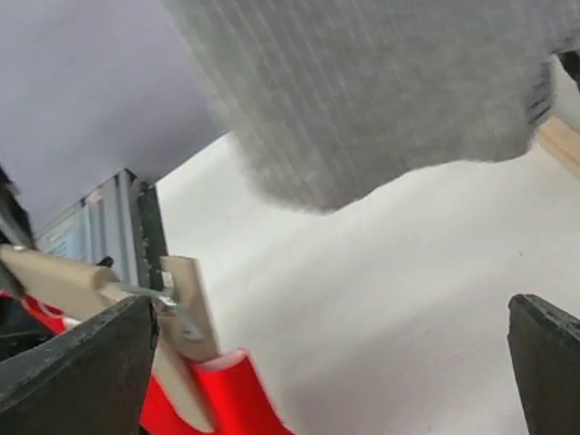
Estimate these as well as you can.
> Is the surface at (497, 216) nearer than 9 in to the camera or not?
No
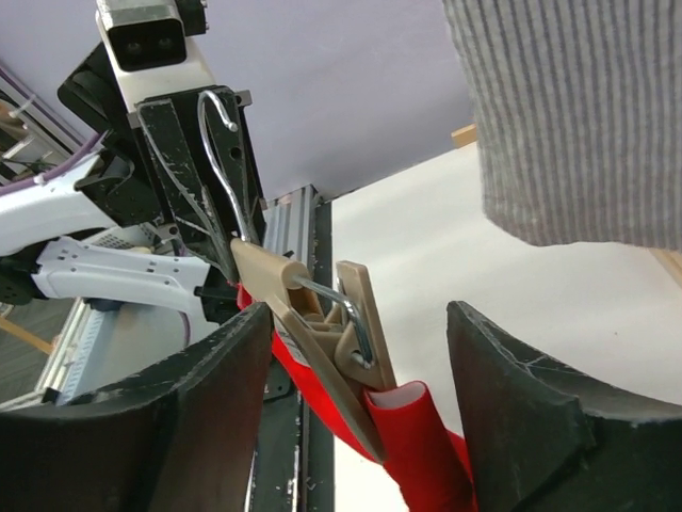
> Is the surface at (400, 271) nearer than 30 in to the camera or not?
Yes
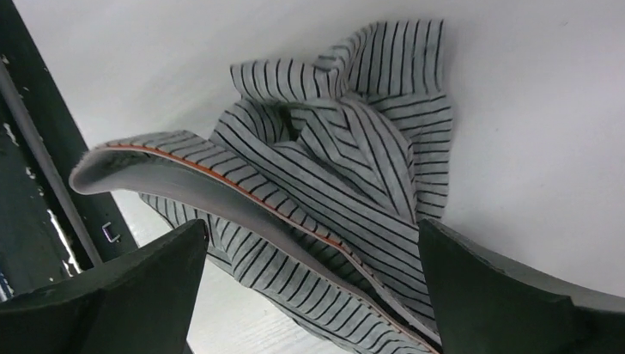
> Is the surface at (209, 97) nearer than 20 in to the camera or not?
Yes
